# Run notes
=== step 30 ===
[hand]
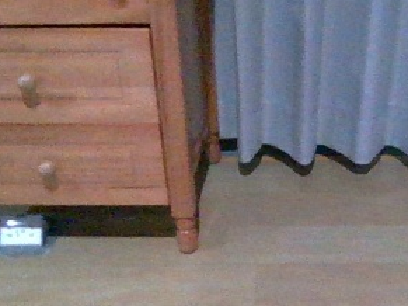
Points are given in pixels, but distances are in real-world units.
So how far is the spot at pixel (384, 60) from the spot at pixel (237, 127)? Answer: 32.9 centimeters
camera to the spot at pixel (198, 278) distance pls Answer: 96.3 centimeters
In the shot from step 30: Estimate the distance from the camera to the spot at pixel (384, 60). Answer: 106.0 centimeters
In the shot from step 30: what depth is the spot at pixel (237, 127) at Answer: 118.9 centimeters
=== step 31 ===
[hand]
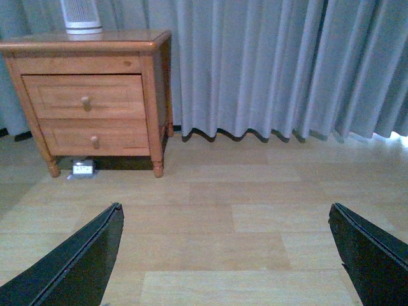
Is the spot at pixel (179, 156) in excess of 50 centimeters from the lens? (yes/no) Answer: yes
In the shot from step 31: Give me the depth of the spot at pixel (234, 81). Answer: 106.0 centimeters
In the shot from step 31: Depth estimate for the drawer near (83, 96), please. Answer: 80.9 centimeters
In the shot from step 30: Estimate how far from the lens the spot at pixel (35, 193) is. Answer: 96.2 centimeters
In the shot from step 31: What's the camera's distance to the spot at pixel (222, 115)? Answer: 115.4 centimeters
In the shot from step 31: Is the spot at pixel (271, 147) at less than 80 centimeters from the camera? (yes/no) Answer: no
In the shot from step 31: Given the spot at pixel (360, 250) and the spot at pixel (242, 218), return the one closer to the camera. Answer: the spot at pixel (360, 250)
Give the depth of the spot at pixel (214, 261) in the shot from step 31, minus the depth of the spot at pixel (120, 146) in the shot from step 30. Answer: -21.4 centimeters
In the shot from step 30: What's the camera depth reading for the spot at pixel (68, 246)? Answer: 106.3 centimeters
